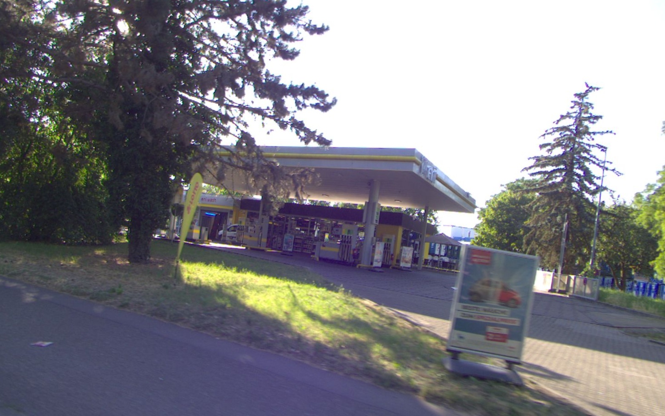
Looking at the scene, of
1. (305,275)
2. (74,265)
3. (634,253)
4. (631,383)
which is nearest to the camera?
(631,383)

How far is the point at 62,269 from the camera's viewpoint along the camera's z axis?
9.87m

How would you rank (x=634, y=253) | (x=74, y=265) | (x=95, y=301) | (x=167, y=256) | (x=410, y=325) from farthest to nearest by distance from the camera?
(x=634, y=253)
(x=167, y=256)
(x=74, y=265)
(x=410, y=325)
(x=95, y=301)

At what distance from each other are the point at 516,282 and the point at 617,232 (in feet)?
89.8

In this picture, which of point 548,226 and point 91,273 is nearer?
point 91,273

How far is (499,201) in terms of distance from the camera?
2086 inches

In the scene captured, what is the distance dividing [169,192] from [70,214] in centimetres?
500

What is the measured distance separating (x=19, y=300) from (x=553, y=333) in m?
10.8

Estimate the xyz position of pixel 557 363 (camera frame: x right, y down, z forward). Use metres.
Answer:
(3.66, 2.43, 7.18)

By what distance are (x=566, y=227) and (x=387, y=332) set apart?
23.8 meters

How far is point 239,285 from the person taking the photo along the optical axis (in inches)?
435

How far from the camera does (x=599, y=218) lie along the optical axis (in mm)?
29628

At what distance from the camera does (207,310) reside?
23.8 ft

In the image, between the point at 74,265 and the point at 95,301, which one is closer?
the point at 95,301

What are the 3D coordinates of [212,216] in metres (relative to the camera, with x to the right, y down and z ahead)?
(-12.31, 0.85, 46.01)

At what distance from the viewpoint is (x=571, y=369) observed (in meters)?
6.88

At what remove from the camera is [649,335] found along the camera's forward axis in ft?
38.3

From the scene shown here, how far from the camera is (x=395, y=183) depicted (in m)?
24.7

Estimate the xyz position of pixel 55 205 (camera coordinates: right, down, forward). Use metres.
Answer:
(-9.52, -0.08, 15.49)

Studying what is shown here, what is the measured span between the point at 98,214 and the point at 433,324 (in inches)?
522

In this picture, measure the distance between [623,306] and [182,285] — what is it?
19.3m

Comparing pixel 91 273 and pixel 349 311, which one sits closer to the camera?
pixel 349 311

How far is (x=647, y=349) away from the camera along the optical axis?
9740mm
